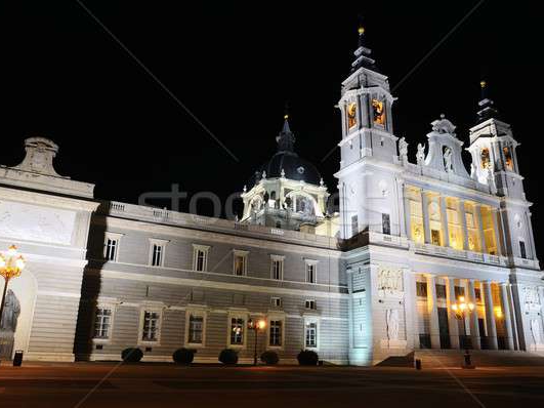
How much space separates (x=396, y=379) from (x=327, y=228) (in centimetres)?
5049

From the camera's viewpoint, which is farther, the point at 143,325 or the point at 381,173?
the point at 381,173

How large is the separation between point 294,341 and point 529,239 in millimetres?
30912

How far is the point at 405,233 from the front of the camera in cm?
4302

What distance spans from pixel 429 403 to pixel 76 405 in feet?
24.4

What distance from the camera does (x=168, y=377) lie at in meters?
17.4

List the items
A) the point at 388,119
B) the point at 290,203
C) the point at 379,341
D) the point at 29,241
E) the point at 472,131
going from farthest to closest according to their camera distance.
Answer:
the point at 290,203
the point at 472,131
the point at 388,119
the point at 379,341
the point at 29,241

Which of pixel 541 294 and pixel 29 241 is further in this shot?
pixel 541 294

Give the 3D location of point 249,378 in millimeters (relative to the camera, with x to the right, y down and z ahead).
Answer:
(-841, 6533, 17641)

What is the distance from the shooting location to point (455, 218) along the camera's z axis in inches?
1956

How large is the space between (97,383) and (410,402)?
29.0 feet

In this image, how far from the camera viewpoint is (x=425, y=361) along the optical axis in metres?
35.4

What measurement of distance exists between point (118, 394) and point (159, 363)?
2052 centimetres

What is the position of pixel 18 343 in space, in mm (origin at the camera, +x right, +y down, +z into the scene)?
(-14935, 8259, 28076)

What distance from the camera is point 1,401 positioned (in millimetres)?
9259

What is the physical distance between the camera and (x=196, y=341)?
34470 millimetres

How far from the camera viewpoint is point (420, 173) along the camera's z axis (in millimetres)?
47012

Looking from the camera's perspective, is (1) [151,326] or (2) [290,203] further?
(2) [290,203]

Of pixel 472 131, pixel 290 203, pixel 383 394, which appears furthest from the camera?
pixel 290 203

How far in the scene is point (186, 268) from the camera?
1406 inches

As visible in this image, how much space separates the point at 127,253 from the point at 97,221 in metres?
3.03

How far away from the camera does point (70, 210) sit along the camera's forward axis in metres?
30.4

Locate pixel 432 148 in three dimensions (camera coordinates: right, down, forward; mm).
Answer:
(17248, -5982, 50255)
